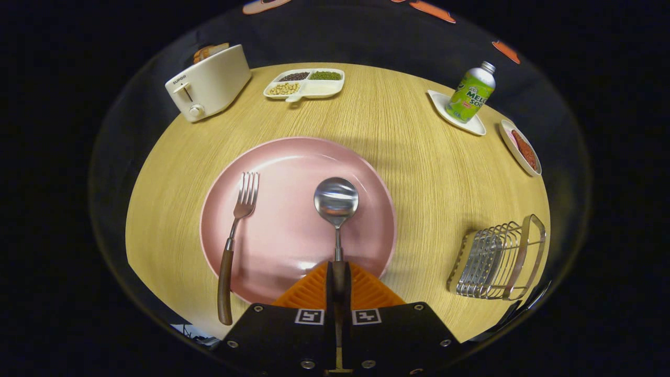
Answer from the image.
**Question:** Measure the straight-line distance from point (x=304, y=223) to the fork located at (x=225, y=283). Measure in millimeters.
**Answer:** 110

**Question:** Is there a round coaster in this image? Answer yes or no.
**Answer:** No.

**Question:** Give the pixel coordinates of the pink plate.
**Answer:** (x=293, y=157)

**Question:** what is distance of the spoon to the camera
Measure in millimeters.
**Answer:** 152

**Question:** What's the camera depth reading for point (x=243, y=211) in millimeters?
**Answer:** 172

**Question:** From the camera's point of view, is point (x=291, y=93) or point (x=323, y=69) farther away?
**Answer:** point (x=323, y=69)

